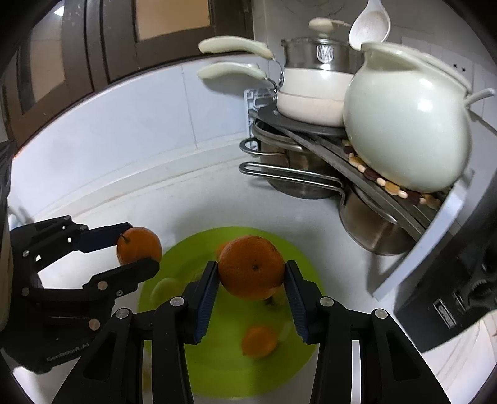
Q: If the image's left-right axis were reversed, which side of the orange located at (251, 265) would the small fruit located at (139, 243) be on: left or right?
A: right
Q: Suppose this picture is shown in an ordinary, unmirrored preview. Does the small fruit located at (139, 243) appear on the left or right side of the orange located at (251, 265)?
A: left
